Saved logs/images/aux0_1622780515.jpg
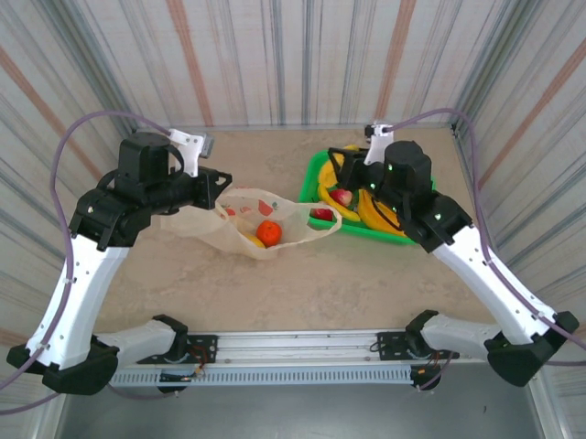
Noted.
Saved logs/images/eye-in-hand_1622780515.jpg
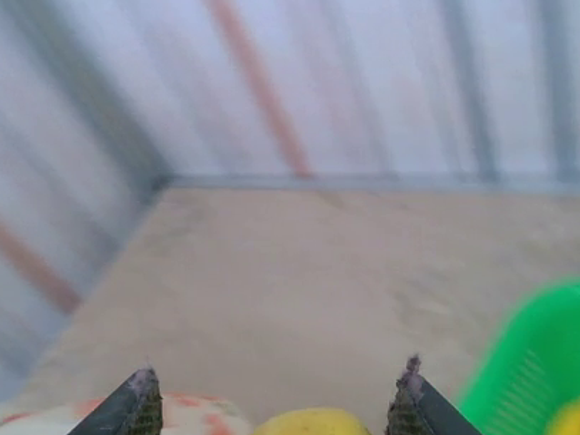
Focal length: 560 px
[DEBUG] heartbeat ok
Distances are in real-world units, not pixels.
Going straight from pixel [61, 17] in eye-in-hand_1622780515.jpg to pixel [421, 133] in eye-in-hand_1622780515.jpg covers 20.9 in.
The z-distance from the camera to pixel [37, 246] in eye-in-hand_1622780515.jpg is 32.2 in.
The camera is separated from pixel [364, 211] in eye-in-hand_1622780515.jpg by 27.5 in.
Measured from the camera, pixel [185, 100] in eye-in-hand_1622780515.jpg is 32.0 in away.
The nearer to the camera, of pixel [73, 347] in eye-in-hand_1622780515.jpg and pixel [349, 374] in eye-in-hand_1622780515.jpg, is pixel [349, 374] in eye-in-hand_1622780515.jpg.
